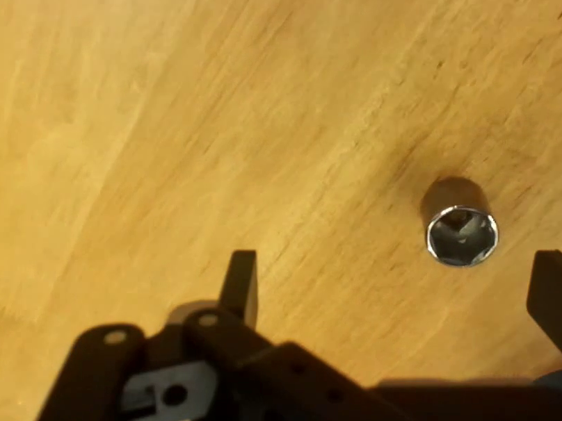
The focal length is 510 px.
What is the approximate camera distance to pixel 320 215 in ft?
0.750

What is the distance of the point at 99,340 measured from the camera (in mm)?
106

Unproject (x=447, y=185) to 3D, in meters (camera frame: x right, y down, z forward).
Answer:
(0.068, -0.010, 0.206)

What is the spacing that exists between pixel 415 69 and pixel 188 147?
4.01 inches

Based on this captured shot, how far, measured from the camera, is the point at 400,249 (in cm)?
22.8

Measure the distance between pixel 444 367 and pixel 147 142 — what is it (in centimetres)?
18.0

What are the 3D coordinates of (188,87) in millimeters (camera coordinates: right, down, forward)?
(-38, -51, 216)

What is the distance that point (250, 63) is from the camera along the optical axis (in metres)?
0.206

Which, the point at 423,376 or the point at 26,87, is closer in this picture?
the point at 26,87

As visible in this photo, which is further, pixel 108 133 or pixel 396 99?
pixel 108 133

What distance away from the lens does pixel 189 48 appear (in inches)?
8.23

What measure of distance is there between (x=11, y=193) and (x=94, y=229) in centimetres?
4.4

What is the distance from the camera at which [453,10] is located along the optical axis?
0.183 m

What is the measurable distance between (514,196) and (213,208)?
13.2cm

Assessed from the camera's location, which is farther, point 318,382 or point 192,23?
point 192,23

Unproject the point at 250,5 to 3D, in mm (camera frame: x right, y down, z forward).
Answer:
(-11, -79, 197)

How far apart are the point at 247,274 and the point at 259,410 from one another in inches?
1.91

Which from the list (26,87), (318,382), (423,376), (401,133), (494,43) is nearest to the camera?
(318,382)

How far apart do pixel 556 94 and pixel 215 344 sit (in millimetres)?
160

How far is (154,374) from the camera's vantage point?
10.9 centimetres

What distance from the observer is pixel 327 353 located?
262 millimetres

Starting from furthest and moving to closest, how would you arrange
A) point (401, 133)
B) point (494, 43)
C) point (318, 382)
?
point (401, 133) > point (494, 43) > point (318, 382)

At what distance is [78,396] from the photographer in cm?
9.1
